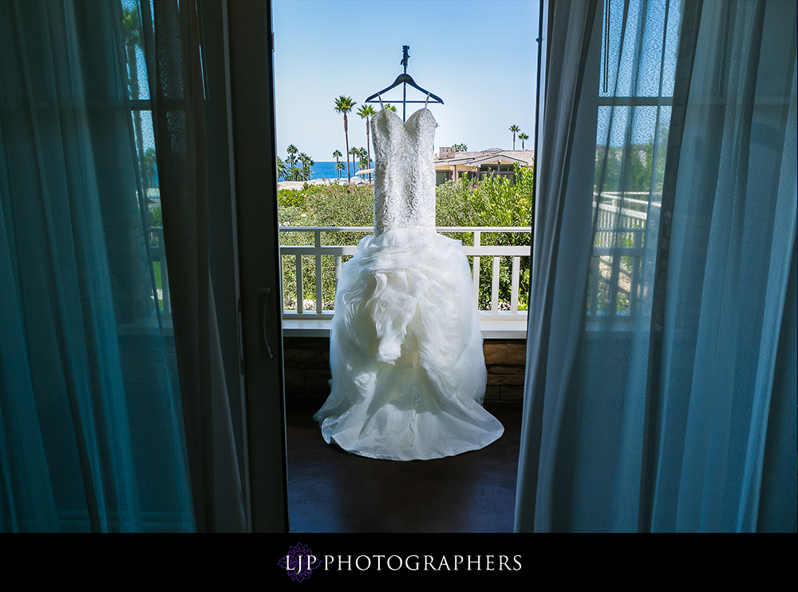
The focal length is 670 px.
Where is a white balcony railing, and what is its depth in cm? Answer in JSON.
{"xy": [351, 250], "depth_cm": 411.8}
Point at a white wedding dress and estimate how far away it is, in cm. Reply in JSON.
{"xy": [407, 319], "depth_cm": 331.1}
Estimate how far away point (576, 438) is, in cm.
190.4
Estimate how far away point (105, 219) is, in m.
1.84
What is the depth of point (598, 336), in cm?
185.6
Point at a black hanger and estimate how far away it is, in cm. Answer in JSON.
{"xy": [404, 82], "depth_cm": 358.8}
